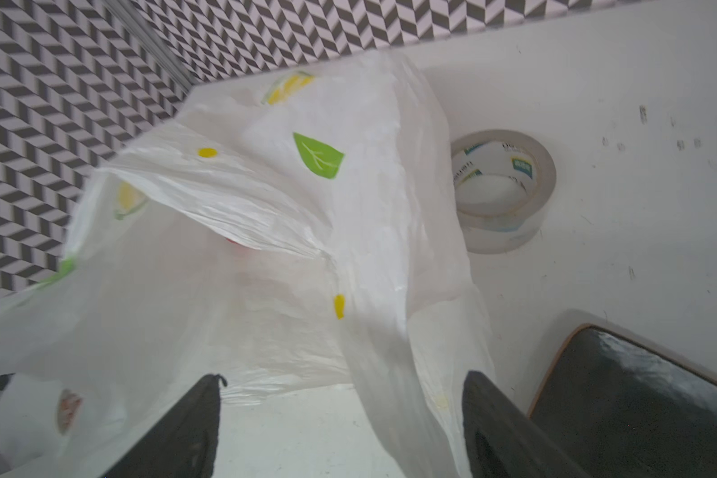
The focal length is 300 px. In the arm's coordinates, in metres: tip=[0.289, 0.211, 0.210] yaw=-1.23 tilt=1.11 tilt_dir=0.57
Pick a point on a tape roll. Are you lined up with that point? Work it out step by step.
Tape roll: at (502, 222)
Going straight down, the gripper lands at: (419, 412)
Error right in the image ≈ 0.095 m
Error up in the image ≈ 0.117 m
Image right, in the arm's axes = (cos(yaw), sin(yaw)) = (cos(-1.23), sin(-1.23)) = (0.334, -0.942)
Image up, in the arm's axes = (-sin(yaw), cos(yaw)) = (0.942, 0.334)
Move = error right · image right + error up · image up = 0.095 · (0.334, -0.942) + 0.117 · (0.942, 0.334) = (0.142, -0.050) m
Goal = tip + move = (0.289, 0.211) + (0.142, -0.050) = (0.431, 0.161) m
Distance to move = √(0.142² + (-0.050)²) = 0.151 m
Lined up (within 0.02 m)? 0.151 ≥ 0.02, so no
